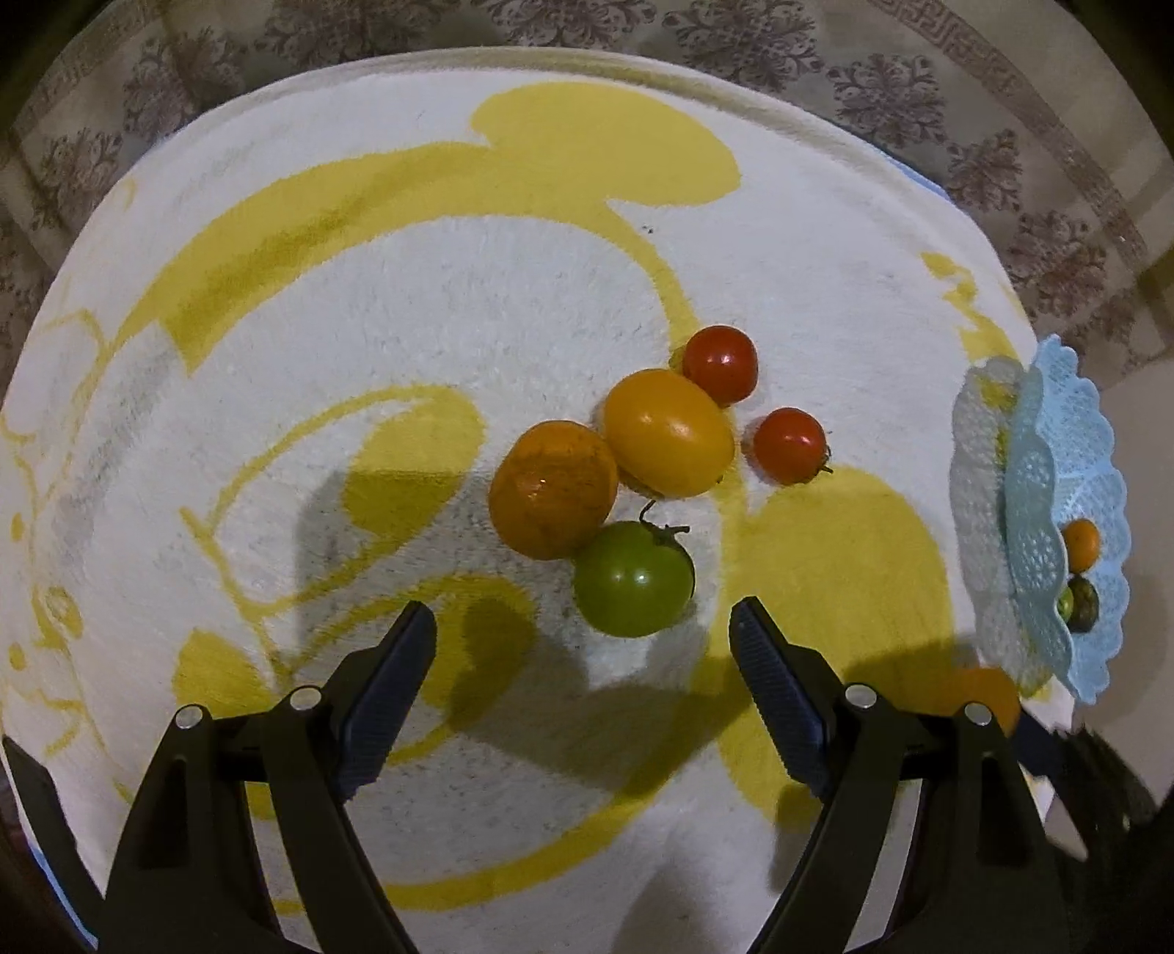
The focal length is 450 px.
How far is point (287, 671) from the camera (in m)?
0.117
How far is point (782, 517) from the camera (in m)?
0.155
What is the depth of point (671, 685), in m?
0.136
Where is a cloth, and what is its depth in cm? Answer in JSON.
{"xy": [295, 343], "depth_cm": 14.1}
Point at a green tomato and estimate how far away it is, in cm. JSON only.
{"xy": [633, 574], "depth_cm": 11.6}
